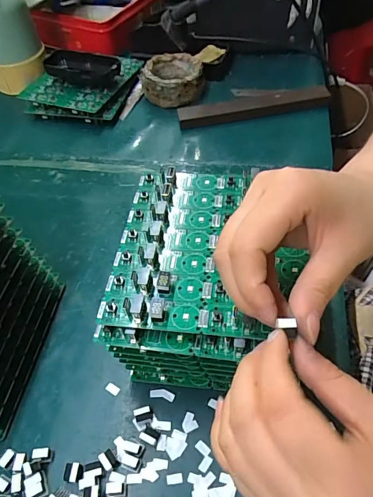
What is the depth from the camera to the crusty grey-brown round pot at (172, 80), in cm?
57.9
